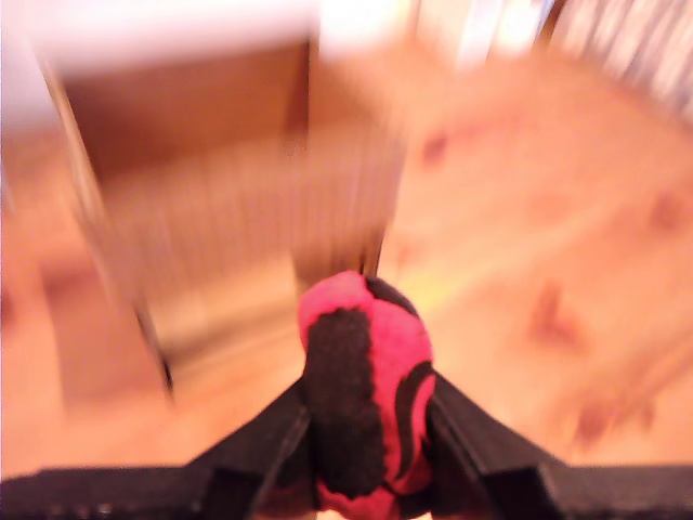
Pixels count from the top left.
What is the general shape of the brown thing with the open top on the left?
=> Boxy, with straight edges
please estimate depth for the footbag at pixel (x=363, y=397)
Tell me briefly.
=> Looks like 0.089 meters.
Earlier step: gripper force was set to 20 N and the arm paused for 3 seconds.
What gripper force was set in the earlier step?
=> The gripper force was set to 20 N.
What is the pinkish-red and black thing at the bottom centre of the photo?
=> It looks like a small, soft fabric object, possibly a little stuffed ball or beanbag.
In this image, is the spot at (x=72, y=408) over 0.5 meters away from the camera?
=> Nope.
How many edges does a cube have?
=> Twelve edges
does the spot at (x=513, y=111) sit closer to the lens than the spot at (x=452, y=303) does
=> Nope.
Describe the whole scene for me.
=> A dark gripper holds a soft red and black object above a warm-toned wooden surface with darker knots. A brown, open box-like object stands to the left, and the background is bright. Much of the picture is blurred, as if the camera was moving.
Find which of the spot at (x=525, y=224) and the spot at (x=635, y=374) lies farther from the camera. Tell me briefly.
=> The spot at (x=525, y=224) is more distant.
